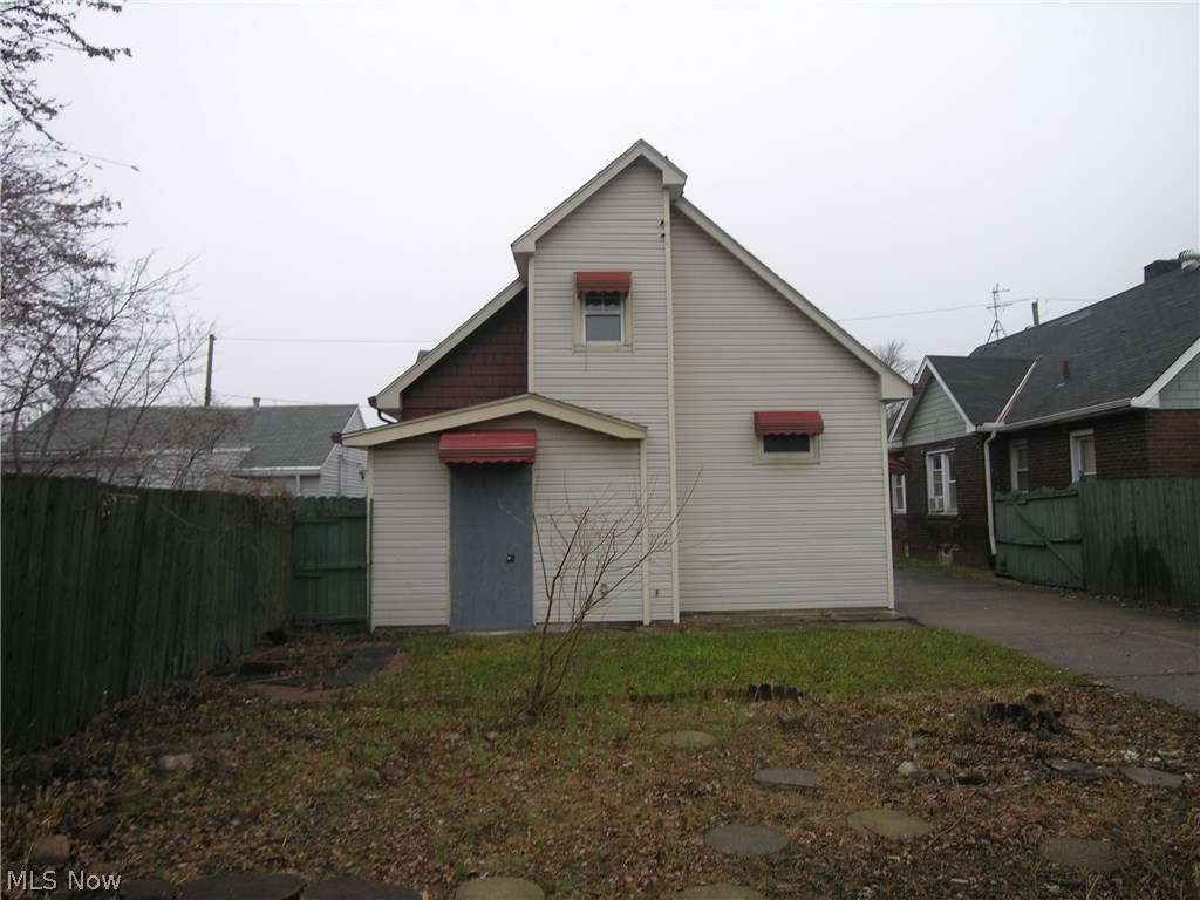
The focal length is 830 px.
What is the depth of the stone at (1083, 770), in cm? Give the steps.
Edges: (1047, 762), (1110, 778)
Real size ≈ 37.2 cm
Size in the image = sqrt((1110 - 1047)^2 + (778 - 762)^2) = 65 px
Distance from the camera = focal length * real size / size in the image = 830 * 37.2 / 65 = 475.0 cm
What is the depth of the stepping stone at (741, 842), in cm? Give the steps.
Edges: (704, 838), (788, 843)
Real size ≈ 38.4 cm
Size in the image = sqrt((788 - 704)^2 + (843 - 838)^2) = 84 px
Distance from the camera = focal length * real size / size in the image = 830 * 38.4 / 84 = 379.4 cm
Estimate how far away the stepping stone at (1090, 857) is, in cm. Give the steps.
Edges: (1041, 849), (1129, 860)
Real size ≈ 38.2 cm
Size in the image = sqrt((1129 - 1041)^2 + (860 - 849)^2) = 89 px
Distance from the camera = focal length * real size / size in the image = 830 * 38.2 / 89 = 356.2 cm
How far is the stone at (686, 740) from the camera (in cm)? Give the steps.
Edges: (659, 740), (713, 740)
Real size ≈ 36.3 cm
Size in the image = 713 - 659 = 54 px
Distance from the camera = focal length * real size / size in the image = 830 * 36.3 / 54 = 557.9 cm
